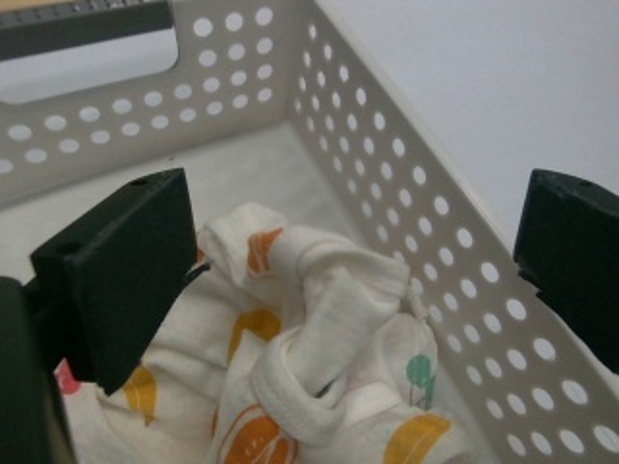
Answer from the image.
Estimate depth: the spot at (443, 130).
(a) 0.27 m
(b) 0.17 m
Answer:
a
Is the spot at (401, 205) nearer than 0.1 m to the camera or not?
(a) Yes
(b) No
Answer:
b
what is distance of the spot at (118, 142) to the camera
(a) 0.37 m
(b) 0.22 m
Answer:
b
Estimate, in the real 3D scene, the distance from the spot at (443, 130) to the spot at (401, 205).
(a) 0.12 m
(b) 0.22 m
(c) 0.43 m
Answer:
a
